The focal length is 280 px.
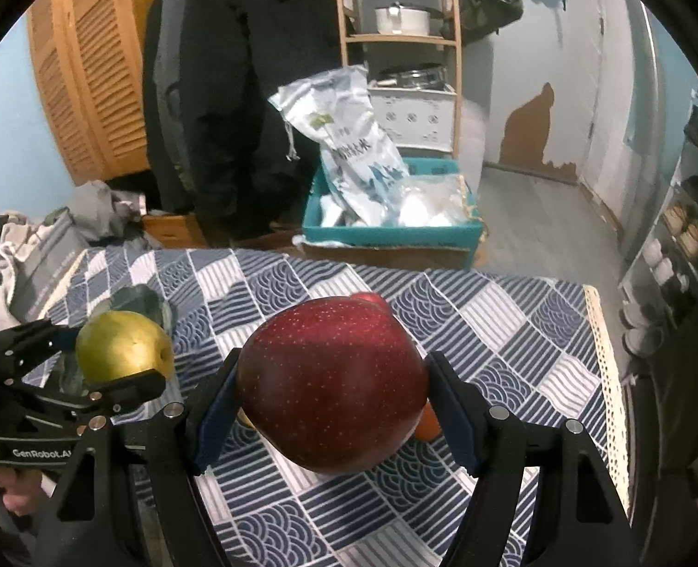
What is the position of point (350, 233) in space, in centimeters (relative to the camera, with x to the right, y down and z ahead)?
(0.3, -9.2, 51.9)

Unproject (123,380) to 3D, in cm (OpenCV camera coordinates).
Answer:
(-11.8, 5.2, 10.9)

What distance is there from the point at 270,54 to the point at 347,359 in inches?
25.09

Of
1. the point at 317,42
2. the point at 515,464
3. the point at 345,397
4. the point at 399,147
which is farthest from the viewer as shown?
the point at 399,147

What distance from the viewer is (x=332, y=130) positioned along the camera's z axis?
0.488 m

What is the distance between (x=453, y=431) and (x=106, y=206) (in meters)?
1.092

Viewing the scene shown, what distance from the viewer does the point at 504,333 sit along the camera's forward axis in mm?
331

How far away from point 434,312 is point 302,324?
0.298 m

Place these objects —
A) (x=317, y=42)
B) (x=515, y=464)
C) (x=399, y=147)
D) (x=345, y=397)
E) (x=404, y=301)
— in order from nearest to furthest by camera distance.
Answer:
(x=515, y=464)
(x=345, y=397)
(x=404, y=301)
(x=317, y=42)
(x=399, y=147)

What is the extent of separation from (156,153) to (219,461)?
0.732 m

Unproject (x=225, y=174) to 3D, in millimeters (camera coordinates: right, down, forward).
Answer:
(-285, -254, 582)

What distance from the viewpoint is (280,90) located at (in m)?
0.420

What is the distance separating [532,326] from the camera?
329mm

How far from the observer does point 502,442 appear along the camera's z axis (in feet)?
0.202

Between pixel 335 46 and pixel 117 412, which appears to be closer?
pixel 117 412

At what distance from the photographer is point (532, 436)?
66mm

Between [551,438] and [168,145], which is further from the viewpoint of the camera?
[168,145]

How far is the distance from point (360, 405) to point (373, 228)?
1.473 ft

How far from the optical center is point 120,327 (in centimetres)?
12.7

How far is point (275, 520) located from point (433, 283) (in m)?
0.342

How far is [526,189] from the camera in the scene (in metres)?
1.245

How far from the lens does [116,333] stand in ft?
0.403
